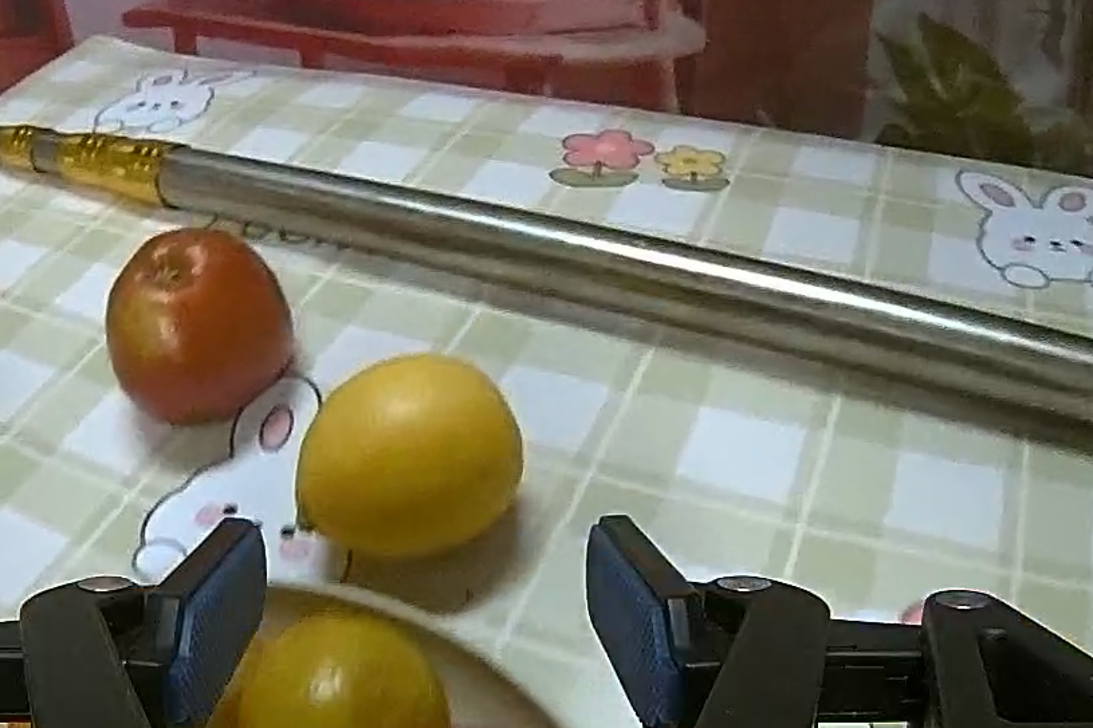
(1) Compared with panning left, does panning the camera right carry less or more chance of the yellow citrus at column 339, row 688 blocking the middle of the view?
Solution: less
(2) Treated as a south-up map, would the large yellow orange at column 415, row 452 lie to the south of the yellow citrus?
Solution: yes
